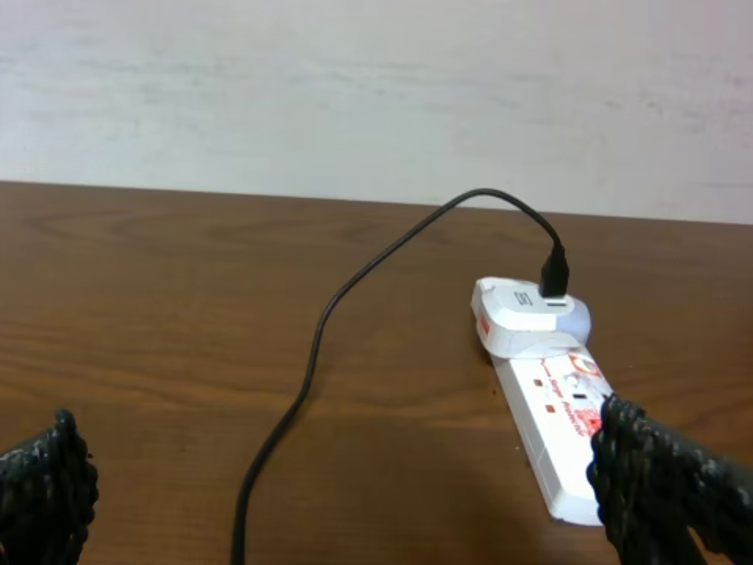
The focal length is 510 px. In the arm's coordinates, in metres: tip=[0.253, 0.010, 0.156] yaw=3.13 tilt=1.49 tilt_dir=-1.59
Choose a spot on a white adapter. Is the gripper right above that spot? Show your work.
White adapter: pixel (532, 328)
Where the gripper would land: below the image
Error right in the image ≈ 0.135 m
Error up in the image ≈ 0.209 m
Image right, in the arm's axes = (cos(yaw), sin(yaw)) = (cos(3.13), sin(3.13)) = (-1.000, 0.012)
Image up, in the arm's axes = (-sin(yaw), cos(yaw)) = (-0.012, -1.000)
Move = error right × image right + error up × image up = 0.135 × (-1.000, 0.012) + 0.209 × (-0.012, -1.000) = (-0.138, -0.207) m
New position = tip + move = (0.253, 0.010) + (-0.138, -0.207) = (0.115, -0.197) m
Distance to move = √((-0.138)² + (-0.207)²) = 0.249 m
Lined up (within 0.02 m)? 0.249 ≥ 0.02, so no
